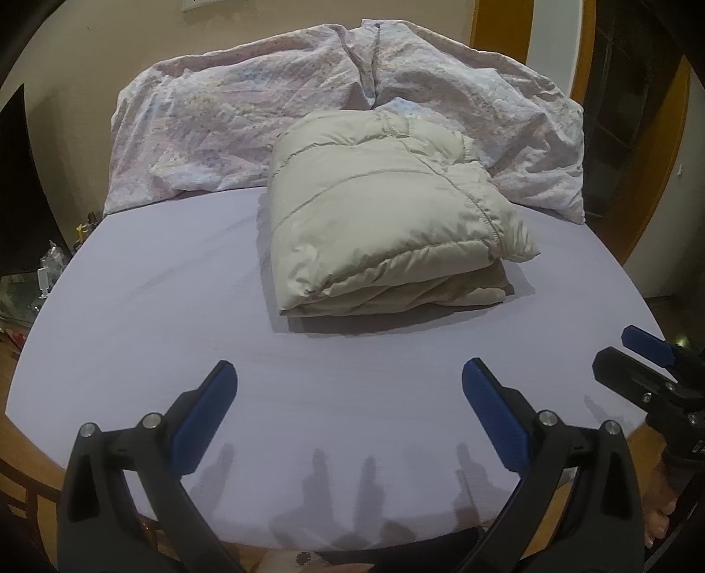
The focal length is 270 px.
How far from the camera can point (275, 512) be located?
123mm

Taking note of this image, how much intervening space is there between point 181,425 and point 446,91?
0.576 metres

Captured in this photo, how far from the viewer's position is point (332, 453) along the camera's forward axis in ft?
0.526

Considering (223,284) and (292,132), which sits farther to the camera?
(292,132)

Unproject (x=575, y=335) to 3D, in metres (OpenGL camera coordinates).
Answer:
(0.282, -0.062, -0.251)

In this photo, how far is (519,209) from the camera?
1.590ft

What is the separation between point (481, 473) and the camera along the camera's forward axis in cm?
14.8

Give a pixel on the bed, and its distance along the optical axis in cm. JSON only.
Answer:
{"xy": [154, 318], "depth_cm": 22.4}

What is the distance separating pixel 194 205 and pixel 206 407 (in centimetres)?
42.7

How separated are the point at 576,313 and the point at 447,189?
26.1 centimetres

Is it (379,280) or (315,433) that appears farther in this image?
(379,280)

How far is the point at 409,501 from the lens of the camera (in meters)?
0.136

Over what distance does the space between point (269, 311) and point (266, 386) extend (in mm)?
78

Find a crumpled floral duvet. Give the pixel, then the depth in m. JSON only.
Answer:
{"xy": [246, 118], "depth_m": 0.382}

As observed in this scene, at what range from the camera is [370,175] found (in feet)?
0.761

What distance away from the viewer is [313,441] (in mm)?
165

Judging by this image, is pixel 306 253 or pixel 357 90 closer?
pixel 306 253

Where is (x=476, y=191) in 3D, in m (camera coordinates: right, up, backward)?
(0.127, 0.096, -0.243)

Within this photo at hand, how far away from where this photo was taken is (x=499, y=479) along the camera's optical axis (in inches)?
5.61
